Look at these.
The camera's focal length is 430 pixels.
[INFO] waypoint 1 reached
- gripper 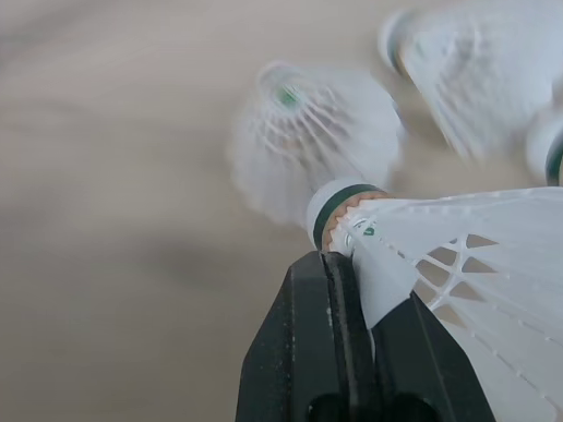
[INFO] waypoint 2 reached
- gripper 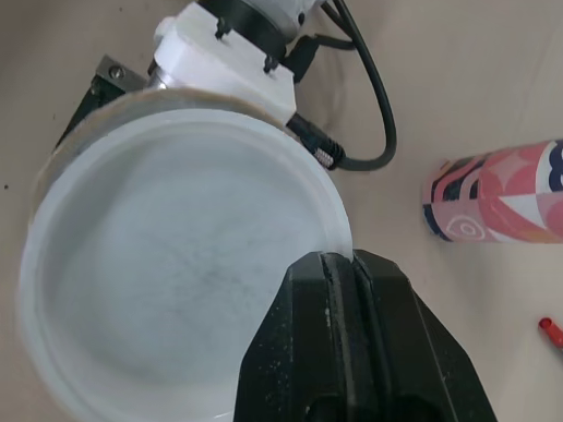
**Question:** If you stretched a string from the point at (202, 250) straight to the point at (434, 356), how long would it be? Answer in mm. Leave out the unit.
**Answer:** 62

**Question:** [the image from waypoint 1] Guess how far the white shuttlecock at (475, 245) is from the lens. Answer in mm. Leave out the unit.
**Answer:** 105

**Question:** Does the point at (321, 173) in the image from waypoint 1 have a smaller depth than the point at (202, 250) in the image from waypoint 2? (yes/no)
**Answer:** no

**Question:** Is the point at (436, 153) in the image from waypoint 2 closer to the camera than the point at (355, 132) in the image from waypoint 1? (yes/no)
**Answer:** no

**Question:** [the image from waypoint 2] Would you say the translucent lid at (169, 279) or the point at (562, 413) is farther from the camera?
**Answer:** point at (562, 413)

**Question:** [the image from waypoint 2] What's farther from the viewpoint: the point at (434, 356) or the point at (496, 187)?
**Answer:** point at (496, 187)

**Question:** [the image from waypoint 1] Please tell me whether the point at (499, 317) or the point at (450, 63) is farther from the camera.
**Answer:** point at (450, 63)

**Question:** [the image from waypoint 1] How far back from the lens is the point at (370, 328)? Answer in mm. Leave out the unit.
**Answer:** 65

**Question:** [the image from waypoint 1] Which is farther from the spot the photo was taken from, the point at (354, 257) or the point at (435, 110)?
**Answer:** point at (435, 110)

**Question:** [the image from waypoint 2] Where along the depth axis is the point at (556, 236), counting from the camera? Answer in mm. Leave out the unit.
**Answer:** 246

